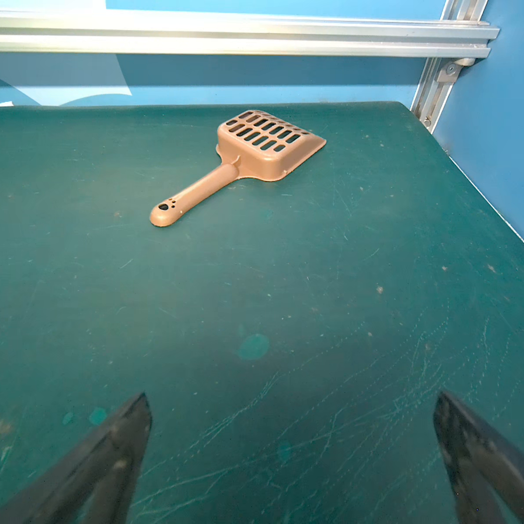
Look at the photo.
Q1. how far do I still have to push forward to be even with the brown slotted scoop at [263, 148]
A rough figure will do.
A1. The fingertips would draw even with the brown slotted scoop at [263, 148] after a forward move of 25 cm.

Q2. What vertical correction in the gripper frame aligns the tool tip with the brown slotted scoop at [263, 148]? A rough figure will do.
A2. The up/down move of the end effector in its own frame that lines it up with the brown slotted scoop at [263, 148] is 4 cm up.

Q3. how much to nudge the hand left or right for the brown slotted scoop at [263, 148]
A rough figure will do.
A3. The horizontal offset in the image from the tool tip to the brown slotted scoop at [263, 148] is 3 cm left.

